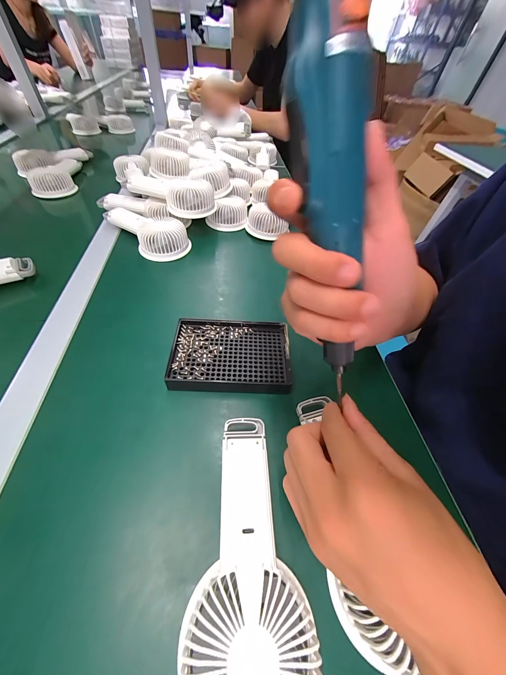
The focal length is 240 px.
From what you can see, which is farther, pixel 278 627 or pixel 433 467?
pixel 433 467

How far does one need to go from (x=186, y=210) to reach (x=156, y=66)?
2.803 feet

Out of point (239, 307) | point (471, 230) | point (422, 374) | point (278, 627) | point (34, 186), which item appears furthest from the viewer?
point (34, 186)

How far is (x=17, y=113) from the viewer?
0.782 metres

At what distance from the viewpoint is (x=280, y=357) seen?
0.292 meters

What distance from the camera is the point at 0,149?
28.72 inches

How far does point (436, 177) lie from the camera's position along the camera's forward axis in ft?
4.862

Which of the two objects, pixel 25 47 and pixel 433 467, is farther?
pixel 25 47

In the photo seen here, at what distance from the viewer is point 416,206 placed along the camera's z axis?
1.402 metres

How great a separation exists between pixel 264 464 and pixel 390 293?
0.167 meters

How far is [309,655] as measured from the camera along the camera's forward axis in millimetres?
139

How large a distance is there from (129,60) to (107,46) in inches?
4.85

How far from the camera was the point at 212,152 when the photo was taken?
1.953 ft

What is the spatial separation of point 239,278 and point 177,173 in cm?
30.1

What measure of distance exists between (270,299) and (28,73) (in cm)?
114.9

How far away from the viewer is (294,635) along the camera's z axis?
142mm

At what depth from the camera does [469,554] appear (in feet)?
0.404

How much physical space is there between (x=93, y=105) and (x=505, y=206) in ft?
6.118

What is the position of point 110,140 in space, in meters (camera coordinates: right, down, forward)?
(-0.502, -0.689, 0.822)

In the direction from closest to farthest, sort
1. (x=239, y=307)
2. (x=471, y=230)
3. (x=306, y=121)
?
(x=306, y=121) < (x=471, y=230) < (x=239, y=307)

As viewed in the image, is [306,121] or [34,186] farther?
[34,186]

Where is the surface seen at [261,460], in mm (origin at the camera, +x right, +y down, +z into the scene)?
(7, 107, 209)

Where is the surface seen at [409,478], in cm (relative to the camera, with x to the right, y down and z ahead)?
(9.4, 8.5, 14.7)
